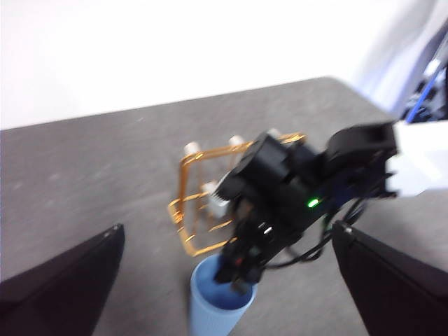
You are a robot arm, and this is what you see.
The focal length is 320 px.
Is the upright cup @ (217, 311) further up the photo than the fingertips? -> No.
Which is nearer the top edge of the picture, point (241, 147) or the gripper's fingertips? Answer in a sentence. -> Point (241, 147) is closer to the top edge than the gripper's fingertips.
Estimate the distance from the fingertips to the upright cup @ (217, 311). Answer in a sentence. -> The fingertips are 28.2 centimetres from the upright cup @ (217, 311).
